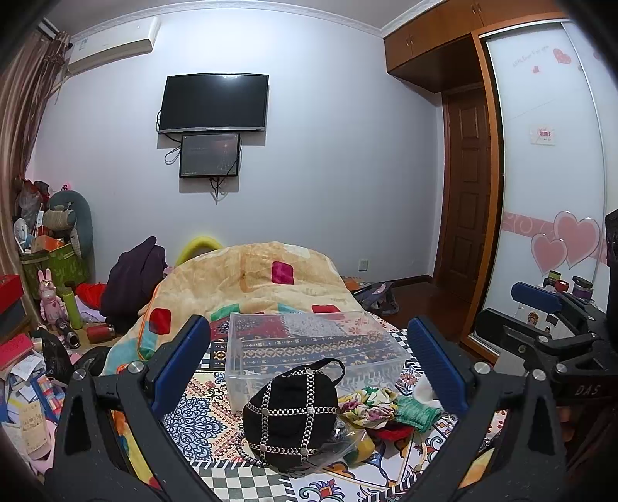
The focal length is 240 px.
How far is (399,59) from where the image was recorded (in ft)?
4.745

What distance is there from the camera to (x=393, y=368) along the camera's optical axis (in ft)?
0.980

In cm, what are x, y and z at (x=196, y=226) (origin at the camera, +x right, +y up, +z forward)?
(-77.6, 15.4, 149.4)

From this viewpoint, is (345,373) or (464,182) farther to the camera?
(464,182)

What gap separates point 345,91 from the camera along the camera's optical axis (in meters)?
1.582

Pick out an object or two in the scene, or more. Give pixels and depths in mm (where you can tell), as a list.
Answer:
- clear plastic box [309, 347]
- wardrobe [548, 192]
- black chain-trimmed bag [293, 416]
- yellow blanket [251, 281]: 806 mm

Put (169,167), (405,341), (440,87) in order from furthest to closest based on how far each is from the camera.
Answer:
(440,87)
(169,167)
(405,341)

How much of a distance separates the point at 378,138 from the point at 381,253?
1002mm

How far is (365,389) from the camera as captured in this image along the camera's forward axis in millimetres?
271

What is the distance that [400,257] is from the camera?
2157 millimetres

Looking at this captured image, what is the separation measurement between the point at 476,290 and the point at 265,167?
1.583m

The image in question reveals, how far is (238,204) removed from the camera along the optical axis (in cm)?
155.9

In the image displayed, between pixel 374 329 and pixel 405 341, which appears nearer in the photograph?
pixel 374 329

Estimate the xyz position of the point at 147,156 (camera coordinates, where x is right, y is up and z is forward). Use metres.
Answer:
(-1.101, 0.627, 1.246)

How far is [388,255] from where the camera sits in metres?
2.099

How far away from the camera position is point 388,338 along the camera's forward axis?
1.165ft

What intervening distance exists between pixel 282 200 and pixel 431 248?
163.7cm

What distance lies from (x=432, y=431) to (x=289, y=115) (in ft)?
5.876
